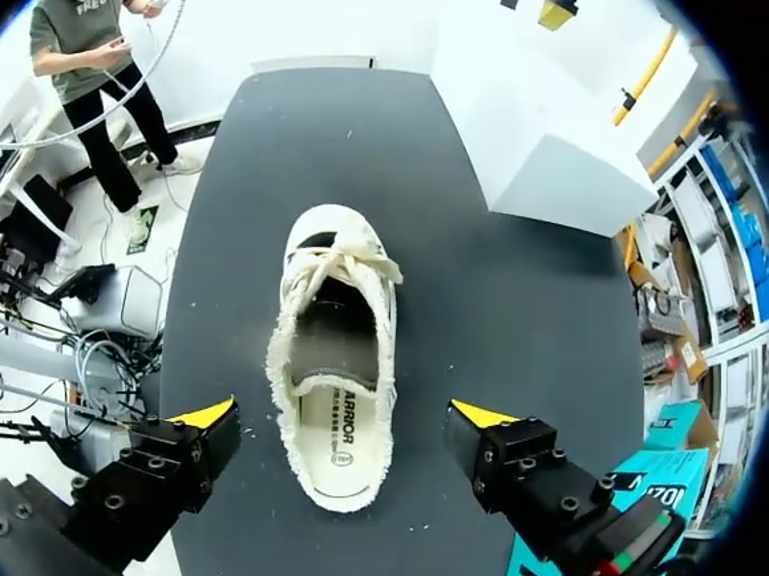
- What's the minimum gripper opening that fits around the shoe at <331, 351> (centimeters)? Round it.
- About 8 centimeters
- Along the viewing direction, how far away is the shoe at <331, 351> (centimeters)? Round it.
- About 18 centimeters
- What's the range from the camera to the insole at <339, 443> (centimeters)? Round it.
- About 20 centimeters
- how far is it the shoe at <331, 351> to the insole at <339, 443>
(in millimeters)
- About 83 millimeters
